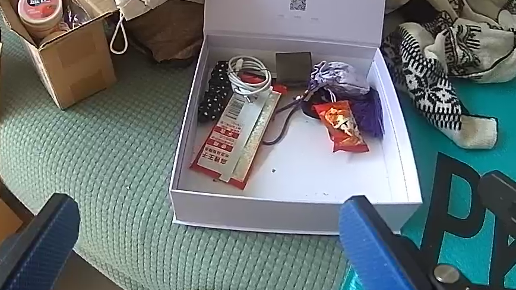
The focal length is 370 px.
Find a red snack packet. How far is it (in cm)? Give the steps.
Position in the image: (342, 128)
Opposite edges: (330, 102), (352, 153)
Size in pixels = √((352 - 330)² + (153 - 102)²) = 56 px
Physical size ≈ 6.1 cm
Depth = focal length × physical size / size in pixels = 370 × 6.1 / 56 = 40.3 cm
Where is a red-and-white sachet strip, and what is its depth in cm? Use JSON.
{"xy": [237, 137], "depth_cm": 39.2}
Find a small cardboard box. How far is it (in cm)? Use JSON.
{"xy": [73, 72], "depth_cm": 41.5}
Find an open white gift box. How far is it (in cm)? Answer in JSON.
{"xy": [293, 211], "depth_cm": 29.6}
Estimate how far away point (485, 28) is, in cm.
43.7
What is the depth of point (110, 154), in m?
0.395
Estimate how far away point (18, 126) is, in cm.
42.8
